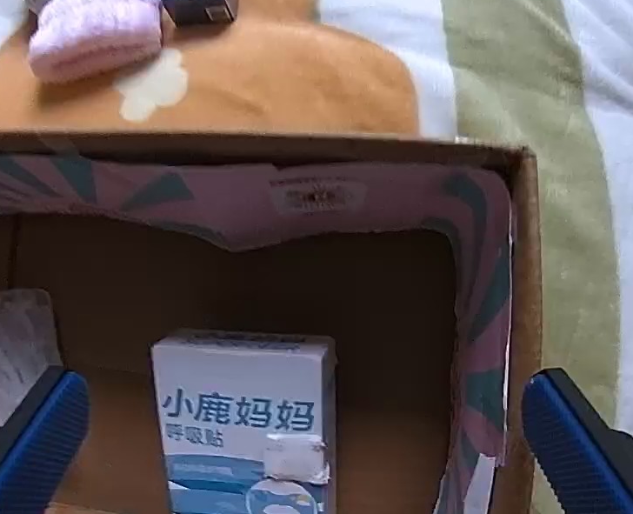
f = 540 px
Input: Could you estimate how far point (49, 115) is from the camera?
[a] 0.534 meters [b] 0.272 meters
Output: b
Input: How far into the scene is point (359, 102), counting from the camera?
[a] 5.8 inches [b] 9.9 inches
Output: b
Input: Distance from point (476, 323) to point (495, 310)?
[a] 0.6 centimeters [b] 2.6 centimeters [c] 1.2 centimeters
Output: b
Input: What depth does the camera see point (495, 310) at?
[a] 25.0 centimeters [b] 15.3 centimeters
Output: b
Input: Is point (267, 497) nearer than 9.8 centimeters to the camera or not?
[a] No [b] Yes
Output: a
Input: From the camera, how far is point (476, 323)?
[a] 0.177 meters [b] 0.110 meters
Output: a
